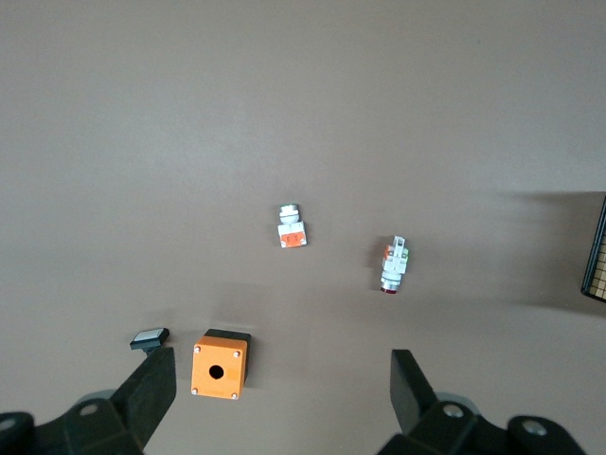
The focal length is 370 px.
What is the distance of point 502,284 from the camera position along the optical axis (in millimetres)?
559

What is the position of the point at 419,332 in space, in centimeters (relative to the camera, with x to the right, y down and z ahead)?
(17.8, 15.7, 57.2)

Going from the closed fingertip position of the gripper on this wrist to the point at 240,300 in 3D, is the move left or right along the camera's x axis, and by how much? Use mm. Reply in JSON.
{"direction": "left", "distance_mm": 94}

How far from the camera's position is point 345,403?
1.934 ft

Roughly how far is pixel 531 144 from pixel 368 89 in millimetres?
254

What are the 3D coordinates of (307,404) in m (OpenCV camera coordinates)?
(0.002, 0.280, 0.592)

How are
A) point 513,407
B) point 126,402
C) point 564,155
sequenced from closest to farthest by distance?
point 126,402 → point 564,155 → point 513,407

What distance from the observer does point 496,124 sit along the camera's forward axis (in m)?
0.537

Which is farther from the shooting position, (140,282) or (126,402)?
(140,282)

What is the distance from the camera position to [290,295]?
1.888ft

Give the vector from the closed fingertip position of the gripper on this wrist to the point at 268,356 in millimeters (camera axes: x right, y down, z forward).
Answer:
(-50, 138, 423)

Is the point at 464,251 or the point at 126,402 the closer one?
the point at 126,402

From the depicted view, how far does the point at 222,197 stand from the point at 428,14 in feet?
1.324

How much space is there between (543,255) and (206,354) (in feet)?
1.718

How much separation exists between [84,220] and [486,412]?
2.320ft

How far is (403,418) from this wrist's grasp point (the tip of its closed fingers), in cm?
5.7

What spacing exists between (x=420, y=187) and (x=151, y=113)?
422mm

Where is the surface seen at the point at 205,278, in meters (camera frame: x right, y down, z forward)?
(-0.158, 0.073, 0.578)

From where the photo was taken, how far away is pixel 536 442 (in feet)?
0.297

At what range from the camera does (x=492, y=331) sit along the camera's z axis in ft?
1.860

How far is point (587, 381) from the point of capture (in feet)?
1.862

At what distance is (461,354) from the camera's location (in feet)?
1.879

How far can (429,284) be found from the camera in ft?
1.852

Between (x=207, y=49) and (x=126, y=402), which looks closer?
(x=126, y=402)

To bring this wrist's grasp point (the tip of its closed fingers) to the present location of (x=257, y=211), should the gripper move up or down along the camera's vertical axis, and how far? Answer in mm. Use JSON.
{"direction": "up", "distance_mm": 92}

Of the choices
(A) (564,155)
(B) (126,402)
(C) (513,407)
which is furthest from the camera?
(C) (513,407)

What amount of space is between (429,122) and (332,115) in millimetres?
143
